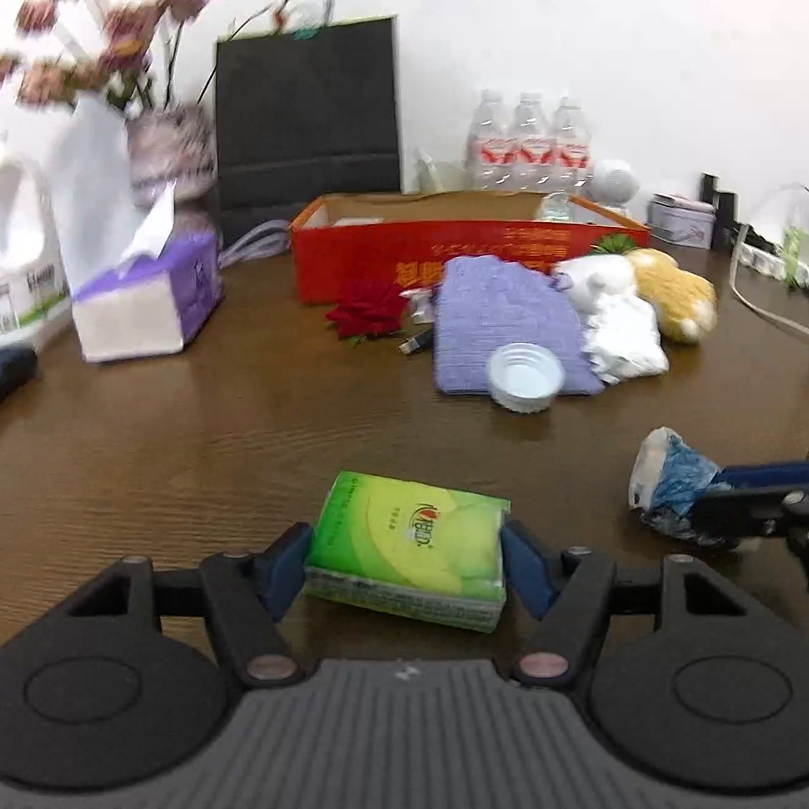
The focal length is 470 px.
the white bottle cap at <527, 377> real width: 4.3 cm
the white bottle cap at <527, 377> ↔ the red cardboard box at <468, 249> distance: 17.7 cm
range to the green tissue pack at <412, 542>: 13.8 cm
the red cardboard box at <468, 249> compared to the white bottle cap at <527, 377>, nearer: The white bottle cap
the black bag at <306, 106> or the purple cloth pouch at <499, 324> in front: The purple cloth pouch
